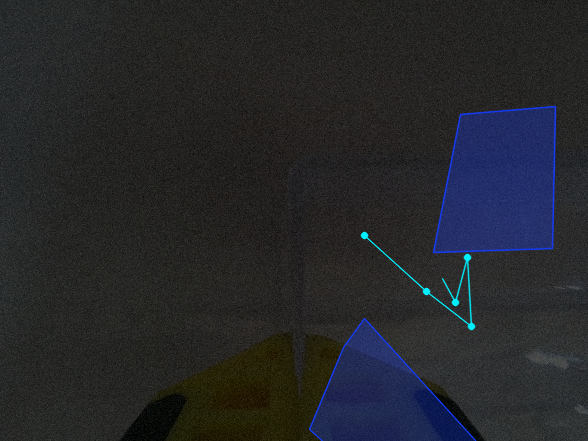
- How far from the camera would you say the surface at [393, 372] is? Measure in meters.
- ~0.070 m
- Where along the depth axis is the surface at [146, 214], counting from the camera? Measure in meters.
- ~0.121 m
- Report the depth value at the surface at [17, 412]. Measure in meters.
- ~0.129 m
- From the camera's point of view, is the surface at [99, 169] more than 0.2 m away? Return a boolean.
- False
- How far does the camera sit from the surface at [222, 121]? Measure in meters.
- ~0.118 m
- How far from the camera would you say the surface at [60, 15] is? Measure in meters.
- ~0.104 m
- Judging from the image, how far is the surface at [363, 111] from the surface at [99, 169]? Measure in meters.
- ~0.089 m
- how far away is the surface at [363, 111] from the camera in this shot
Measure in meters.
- ~0.124 m
